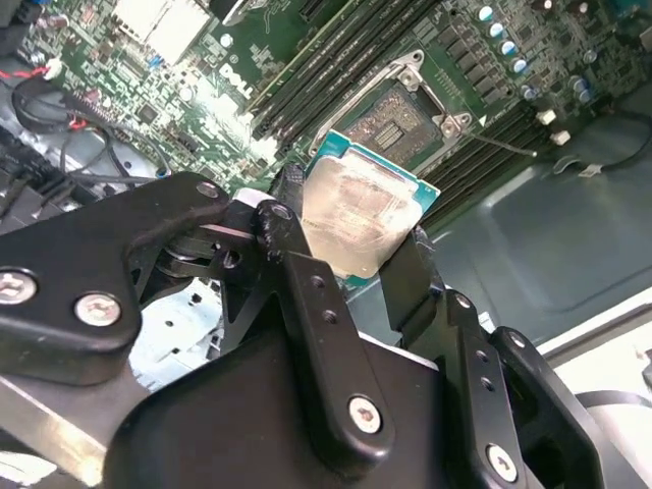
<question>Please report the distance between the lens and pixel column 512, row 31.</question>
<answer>10.0 inches</answer>
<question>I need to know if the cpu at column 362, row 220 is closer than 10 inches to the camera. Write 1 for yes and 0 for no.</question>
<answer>1</answer>
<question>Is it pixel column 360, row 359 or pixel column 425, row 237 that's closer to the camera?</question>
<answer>pixel column 360, row 359</answer>
